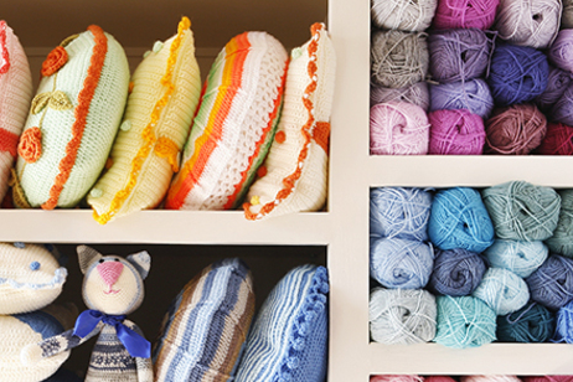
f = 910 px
Work out how far the cream crochet cushion near 151,129 is from the camera's viewpoint. (Unit: m) -> 1.26 m
How far does the camera sit from the knitted cat doll, in m? -> 1.31 m
Estimate the actual length of the cream crochet cushion near 151,129. (Unit: m) -> 0.31 m
Looking at this photo, what's the depth of the light blue knitted cushion near 280,362, in m? -> 1.26 m
